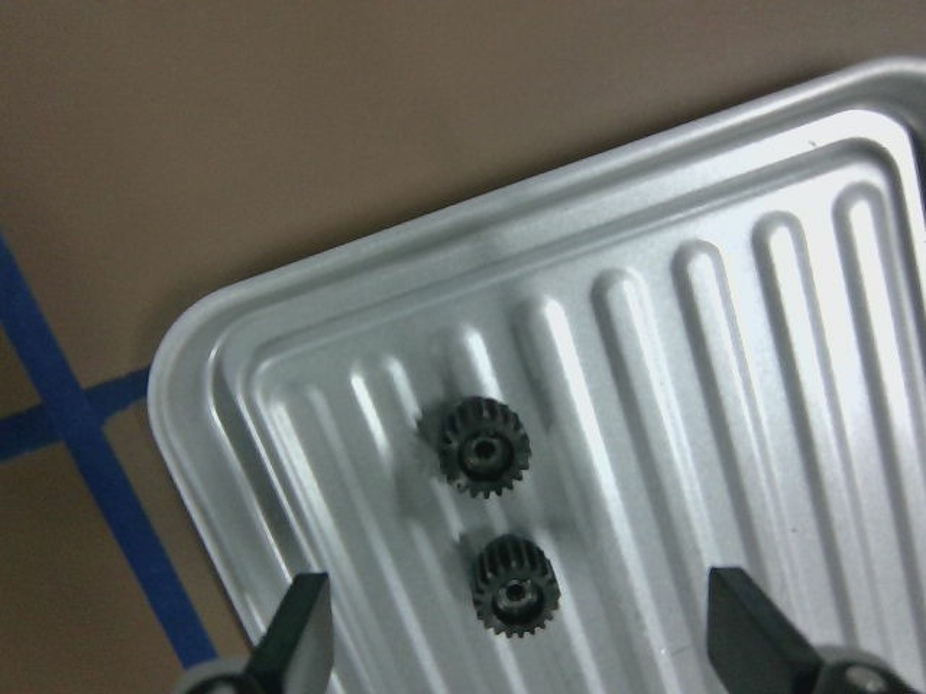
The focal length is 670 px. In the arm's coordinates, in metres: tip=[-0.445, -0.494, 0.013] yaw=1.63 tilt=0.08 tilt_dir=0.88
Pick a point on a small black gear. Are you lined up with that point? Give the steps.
Small black gear: pixel (515, 589)
Where the gripper would land: (515, 588)
Gap right in the picture ≈ 0.001 m
Gap up in the picture ≈ -0.003 m
Picture right, in the arm's axes = (cos(yaw), sin(yaw)) = (cos(1.63), sin(1.63)) = (-0.059, 0.998)
Picture up, in the arm's axes = (-sin(yaw), cos(yaw)) = (-0.998, -0.059)
Move = gap right × picture right + gap up × picture up = 0.001 × (-0.059, 0.998) + (-0.003) × (-0.998, -0.059) = (0.003, 0.001) m
New position = tip + move = (-0.445, -0.494) + (0.003, 0.001) = (-0.442, -0.493) m
Distance to move = √(0.003² + 0.001²) = 0.003 m
Lined up (within 0.02 m)? 0.003 < 0.02, so yes
